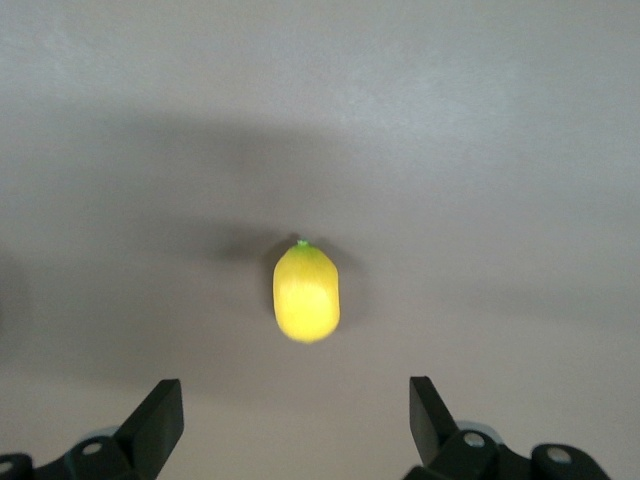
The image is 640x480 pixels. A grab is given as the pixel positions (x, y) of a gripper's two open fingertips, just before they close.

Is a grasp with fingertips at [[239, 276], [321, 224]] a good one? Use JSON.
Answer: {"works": false, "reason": "slips"}

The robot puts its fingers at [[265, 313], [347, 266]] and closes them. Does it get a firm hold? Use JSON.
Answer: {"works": true}

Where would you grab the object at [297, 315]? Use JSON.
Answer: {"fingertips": [[264, 289], [350, 287]]}

